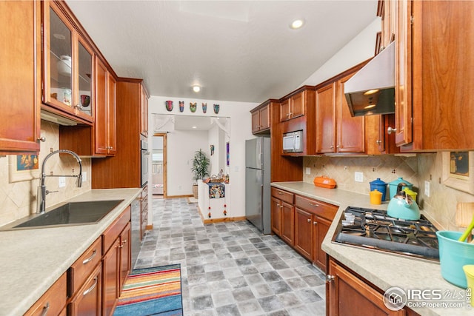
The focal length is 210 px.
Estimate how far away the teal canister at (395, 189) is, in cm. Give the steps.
Edges: (388, 197), (412, 184)
Actual size ≈ 26.1 cm
Apparent size = √((412 - 388)² + (197 - 184)²) = 27 px
Depth = focal length · actual size / apparent size = 210 · 26.1 / 27 = 203.0 cm
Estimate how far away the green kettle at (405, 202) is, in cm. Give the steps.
Edges: (401, 183), (401, 219)
Actual size ≈ 26.5 cm
Apparent size = 219 - 183 = 36 px
Depth = focal length · actual size / apparent size = 210 · 26.5 / 36 = 154.6 cm
